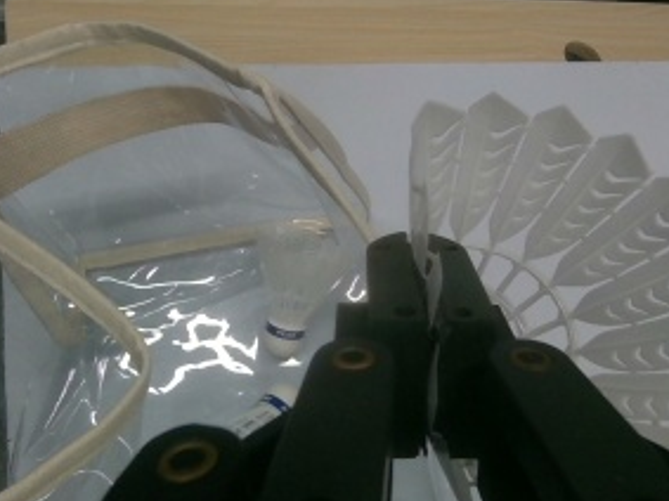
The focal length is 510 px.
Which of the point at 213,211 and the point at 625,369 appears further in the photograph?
the point at 213,211

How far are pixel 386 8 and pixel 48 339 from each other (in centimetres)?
41.0

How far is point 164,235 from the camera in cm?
35.6

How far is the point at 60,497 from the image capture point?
296 mm

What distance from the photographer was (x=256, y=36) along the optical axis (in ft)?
1.466

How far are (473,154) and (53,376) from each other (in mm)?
286

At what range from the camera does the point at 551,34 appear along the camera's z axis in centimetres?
54.6

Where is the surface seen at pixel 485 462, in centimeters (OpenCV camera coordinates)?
(2.2, 3.1, 7.3)

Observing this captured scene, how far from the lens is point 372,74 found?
44.2 cm

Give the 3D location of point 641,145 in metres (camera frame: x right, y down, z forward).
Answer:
(0.308, -0.106, 0.495)

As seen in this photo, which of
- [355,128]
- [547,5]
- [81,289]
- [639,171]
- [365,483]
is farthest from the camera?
[547,5]

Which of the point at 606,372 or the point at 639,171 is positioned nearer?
the point at 639,171

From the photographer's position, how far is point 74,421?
1.010 ft

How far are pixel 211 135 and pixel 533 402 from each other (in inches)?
14.27

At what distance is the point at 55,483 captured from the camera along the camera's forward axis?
0.147m

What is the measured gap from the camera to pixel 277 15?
1.518 feet

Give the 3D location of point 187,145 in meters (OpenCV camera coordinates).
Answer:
(-0.107, -0.077, 0.381)

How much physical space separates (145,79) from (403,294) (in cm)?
36.5

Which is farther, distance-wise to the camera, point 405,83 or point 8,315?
point 405,83

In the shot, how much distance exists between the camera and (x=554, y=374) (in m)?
0.066

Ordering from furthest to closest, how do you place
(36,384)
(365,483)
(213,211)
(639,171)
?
1. (213,211)
2. (36,384)
3. (639,171)
4. (365,483)

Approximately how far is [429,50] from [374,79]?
9.2 centimetres

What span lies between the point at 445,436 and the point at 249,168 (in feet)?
1.083
